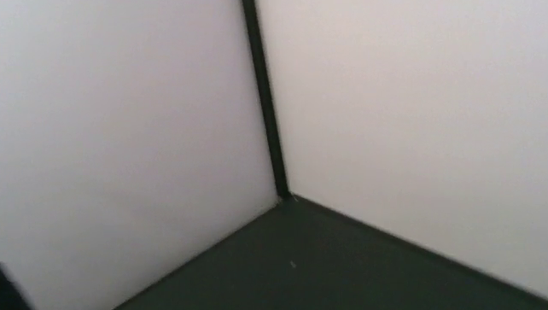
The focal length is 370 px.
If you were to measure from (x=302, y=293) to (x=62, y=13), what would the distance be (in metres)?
0.67

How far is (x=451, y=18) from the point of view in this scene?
1.771 ft

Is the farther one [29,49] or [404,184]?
[404,184]

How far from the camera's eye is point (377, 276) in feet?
2.36

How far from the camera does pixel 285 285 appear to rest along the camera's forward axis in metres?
0.73

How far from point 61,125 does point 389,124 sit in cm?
60.6

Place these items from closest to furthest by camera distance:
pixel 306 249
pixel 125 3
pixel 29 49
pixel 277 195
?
pixel 29 49 < pixel 125 3 < pixel 306 249 < pixel 277 195

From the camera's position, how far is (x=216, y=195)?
92.4 cm

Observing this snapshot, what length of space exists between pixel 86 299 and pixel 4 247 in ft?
0.66

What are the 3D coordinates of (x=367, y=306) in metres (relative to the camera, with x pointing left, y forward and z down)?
(-0.162, 0.661, 0.264)

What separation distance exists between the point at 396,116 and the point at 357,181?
0.20 m

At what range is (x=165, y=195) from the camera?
2.721 ft

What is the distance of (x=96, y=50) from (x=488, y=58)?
0.65m

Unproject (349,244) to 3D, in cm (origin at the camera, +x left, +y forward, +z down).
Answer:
(-16.2, 81.1, 19.3)

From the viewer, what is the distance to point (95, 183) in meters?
0.72

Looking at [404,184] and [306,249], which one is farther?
[306,249]

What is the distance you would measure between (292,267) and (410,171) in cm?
30.4

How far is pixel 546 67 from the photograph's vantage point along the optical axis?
482 mm

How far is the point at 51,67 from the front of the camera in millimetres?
625

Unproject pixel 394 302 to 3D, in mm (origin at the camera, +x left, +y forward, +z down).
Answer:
(-208, 657, 256)

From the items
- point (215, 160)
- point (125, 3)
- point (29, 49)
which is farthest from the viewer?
point (215, 160)

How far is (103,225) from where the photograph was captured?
748 mm

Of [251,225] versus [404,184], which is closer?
[404,184]
